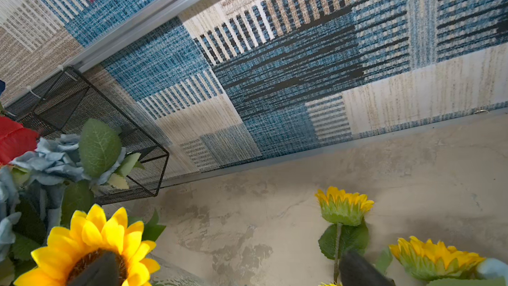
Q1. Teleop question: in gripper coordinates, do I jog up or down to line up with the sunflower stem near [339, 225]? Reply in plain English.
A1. Move down.

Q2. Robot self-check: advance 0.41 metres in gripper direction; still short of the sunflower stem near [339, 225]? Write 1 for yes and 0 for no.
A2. 0

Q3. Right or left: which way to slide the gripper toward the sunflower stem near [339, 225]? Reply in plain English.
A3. Right, no doubt.

